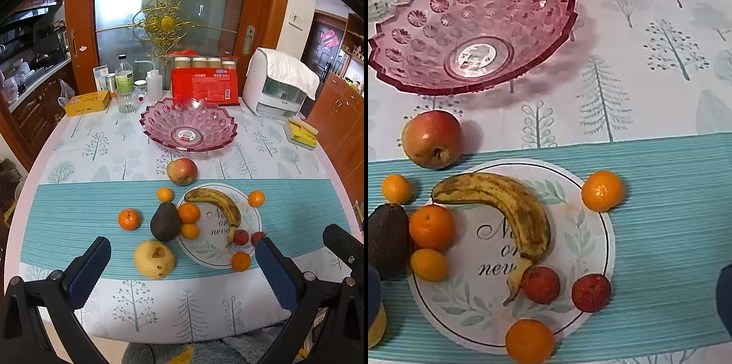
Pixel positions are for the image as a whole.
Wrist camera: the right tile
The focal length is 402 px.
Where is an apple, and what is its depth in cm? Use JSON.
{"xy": [431, 138], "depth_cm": 39.9}
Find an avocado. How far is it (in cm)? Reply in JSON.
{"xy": [380, 239], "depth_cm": 34.2}
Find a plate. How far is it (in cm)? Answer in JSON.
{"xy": [592, 248], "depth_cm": 37.1}
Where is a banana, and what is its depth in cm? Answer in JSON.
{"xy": [511, 205], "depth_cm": 37.4}
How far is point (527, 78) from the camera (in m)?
0.516
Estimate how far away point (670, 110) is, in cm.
46.3
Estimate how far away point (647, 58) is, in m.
0.521
